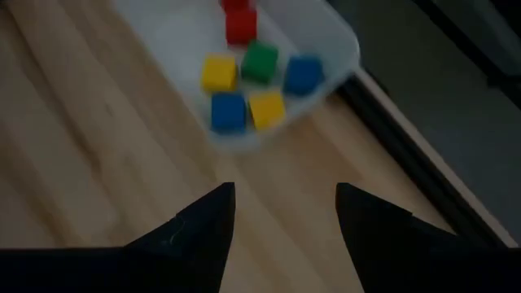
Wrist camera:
Operator: Say how the jaws should travel, in their own frame, to arrive at the small blue cube at pixel (x=229, y=105). I need it in cm.
Robot: 4.1 to the left; 0.9 up; 13.7 forward
Operator: Estimate the camera's range to the red block at pixel (x=241, y=19). I need it in cm.
Robot: 25.3
Operator: how much do we shift the wrist sideways to center the fingers on the red block at pixel (x=241, y=19)
I need it in cm.
Robot: 3.2 to the left
Operator: in gripper frame, up/down to the red block at pixel (x=241, y=19)? I need it in cm.
Robot: 8.3 up
